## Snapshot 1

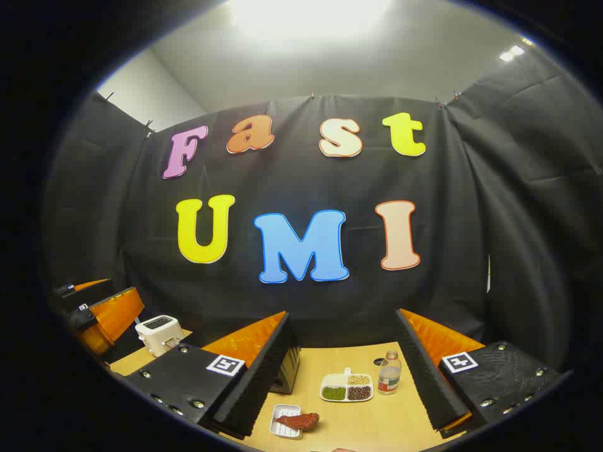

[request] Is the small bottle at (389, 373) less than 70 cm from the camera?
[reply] yes
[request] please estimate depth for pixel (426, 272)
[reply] 68.1 cm
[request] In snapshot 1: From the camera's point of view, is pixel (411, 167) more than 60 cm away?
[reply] yes
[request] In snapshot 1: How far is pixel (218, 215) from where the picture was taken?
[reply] 81.0 cm
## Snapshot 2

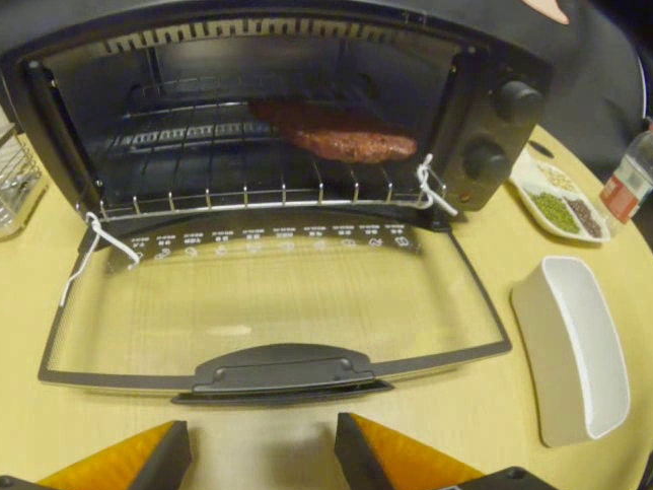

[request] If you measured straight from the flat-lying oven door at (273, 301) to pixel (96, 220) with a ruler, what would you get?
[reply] 14.4 cm
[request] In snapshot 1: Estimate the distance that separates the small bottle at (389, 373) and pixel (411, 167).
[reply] 88.0 cm
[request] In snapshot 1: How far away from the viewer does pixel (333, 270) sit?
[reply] 73.8 cm
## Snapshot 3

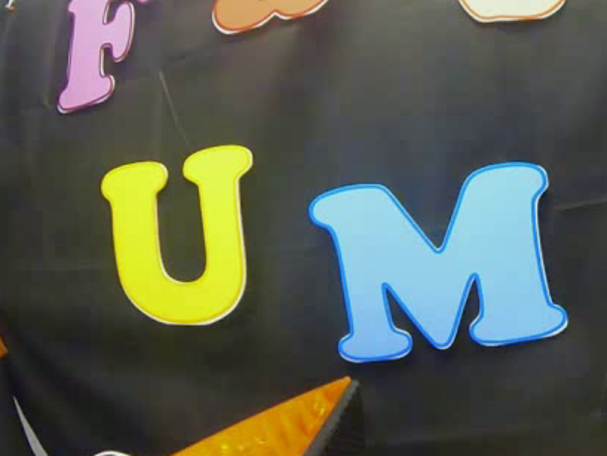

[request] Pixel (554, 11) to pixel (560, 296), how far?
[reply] 51.4 cm
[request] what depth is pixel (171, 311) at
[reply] 80.8 cm
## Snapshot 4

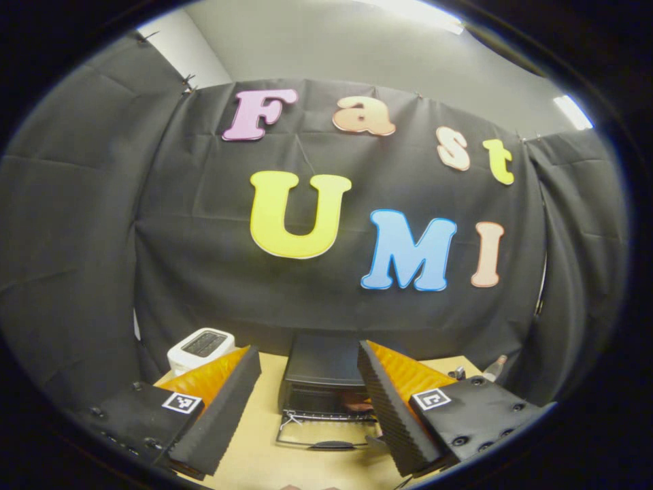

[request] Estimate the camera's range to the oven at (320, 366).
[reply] 46.2 cm
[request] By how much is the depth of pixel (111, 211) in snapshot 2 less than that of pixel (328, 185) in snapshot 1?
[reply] 58.9 cm
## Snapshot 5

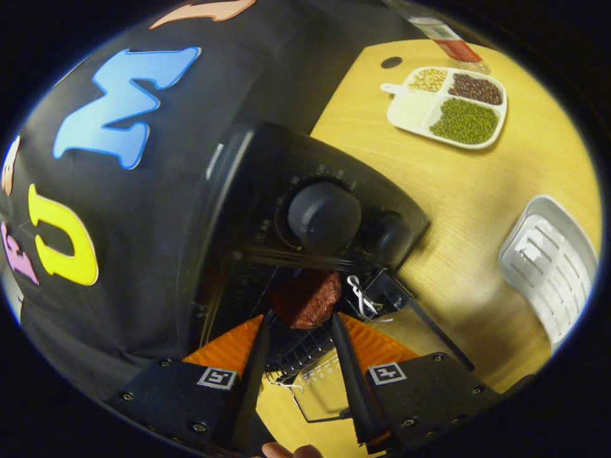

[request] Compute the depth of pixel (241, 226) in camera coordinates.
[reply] 9.1 cm
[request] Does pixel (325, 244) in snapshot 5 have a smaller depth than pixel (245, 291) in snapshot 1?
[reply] yes
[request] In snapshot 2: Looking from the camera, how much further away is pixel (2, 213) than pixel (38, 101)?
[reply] 7.8 cm
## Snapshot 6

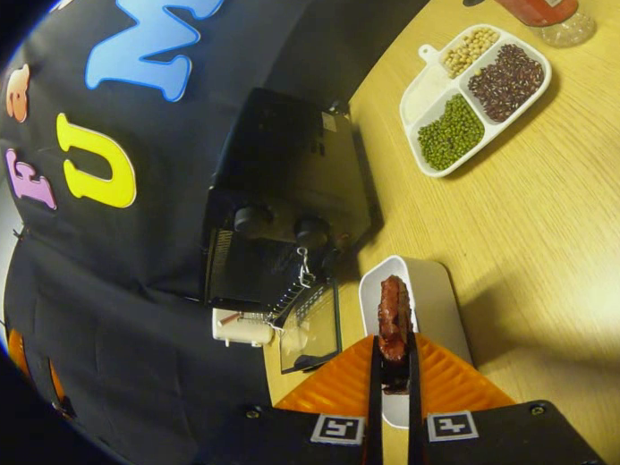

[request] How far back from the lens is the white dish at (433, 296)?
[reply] 18.3 cm
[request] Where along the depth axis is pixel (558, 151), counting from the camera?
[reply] 12.2 cm
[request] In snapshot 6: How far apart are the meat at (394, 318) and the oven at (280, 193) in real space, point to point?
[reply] 18.8 cm
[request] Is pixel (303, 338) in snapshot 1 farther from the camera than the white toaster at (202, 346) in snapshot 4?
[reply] yes
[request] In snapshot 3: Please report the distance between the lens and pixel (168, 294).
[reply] 80.9 cm
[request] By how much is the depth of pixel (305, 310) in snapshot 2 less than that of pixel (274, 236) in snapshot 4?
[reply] 53.1 cm
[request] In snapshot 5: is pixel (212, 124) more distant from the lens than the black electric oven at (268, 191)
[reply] yes
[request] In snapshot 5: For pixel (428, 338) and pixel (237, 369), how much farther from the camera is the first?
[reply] 5.6 cm
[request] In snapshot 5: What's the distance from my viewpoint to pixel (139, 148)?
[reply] 28.3 cm
